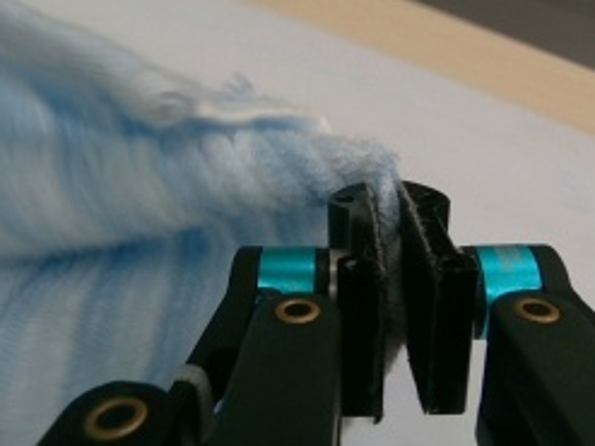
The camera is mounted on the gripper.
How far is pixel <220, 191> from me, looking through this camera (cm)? 14 cm
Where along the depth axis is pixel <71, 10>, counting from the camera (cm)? 24 cm
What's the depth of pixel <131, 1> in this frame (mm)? 250 mm
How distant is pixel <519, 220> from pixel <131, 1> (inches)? 8 in
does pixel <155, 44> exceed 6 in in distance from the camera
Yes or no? yes
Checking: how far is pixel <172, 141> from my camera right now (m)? 0.15 m
